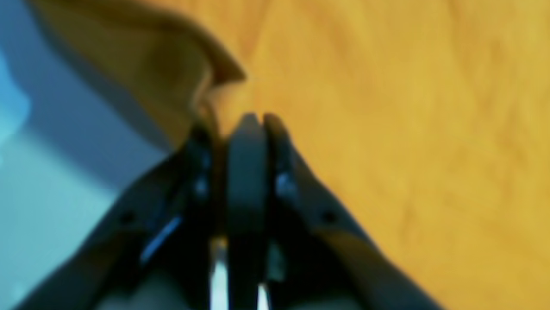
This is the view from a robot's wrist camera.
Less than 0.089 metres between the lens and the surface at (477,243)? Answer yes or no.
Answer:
no
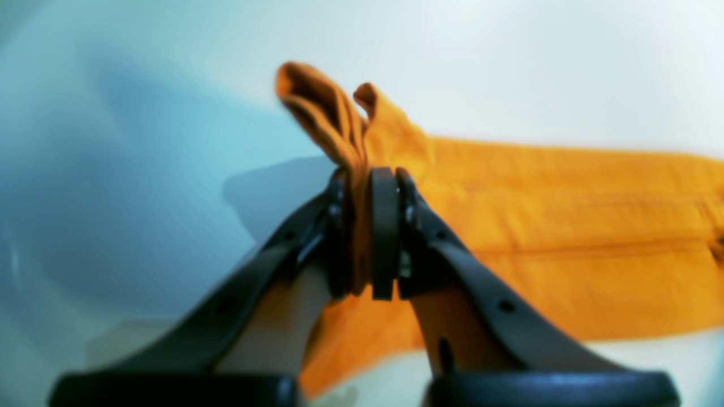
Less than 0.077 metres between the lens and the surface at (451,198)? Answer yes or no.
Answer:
no
